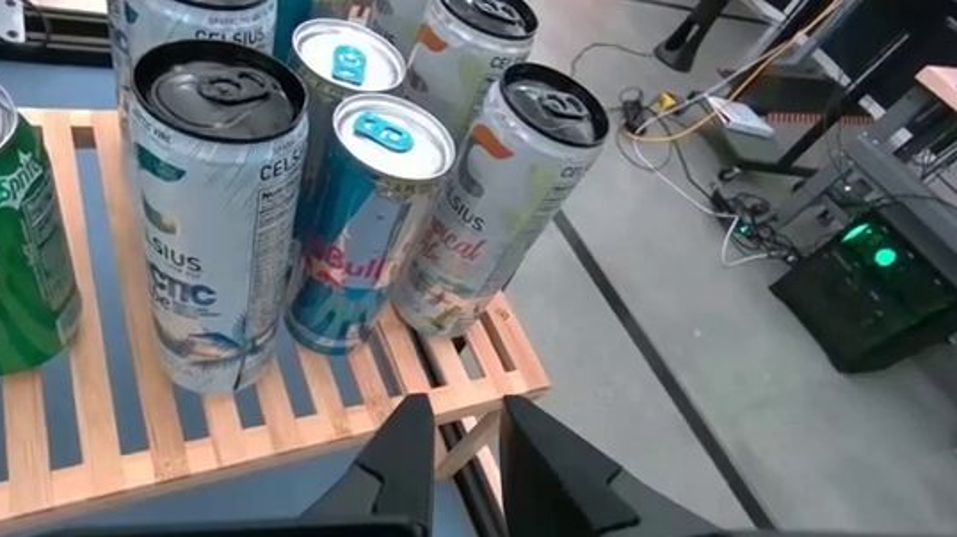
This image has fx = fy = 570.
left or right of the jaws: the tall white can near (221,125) left
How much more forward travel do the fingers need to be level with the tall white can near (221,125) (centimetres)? about 9.0 centimetres
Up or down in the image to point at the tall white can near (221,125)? up
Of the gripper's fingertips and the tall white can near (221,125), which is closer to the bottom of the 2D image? the gripper's fingertips
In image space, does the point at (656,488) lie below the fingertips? yes
